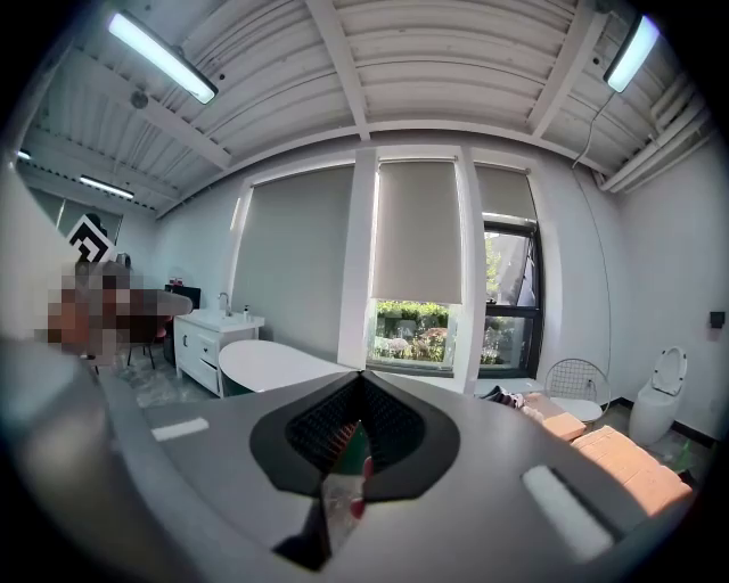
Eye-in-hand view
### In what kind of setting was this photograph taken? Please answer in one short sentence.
The photograph was taken indoors, in a room with pale walls and tall windows.

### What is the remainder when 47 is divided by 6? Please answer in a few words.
The remainder is five.

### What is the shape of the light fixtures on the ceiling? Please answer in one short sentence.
The light fixtures are long and narrow, like bars.

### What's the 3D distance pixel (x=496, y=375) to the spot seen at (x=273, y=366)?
6.4 feet

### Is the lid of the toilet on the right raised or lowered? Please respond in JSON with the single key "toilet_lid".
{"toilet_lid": "raised"}

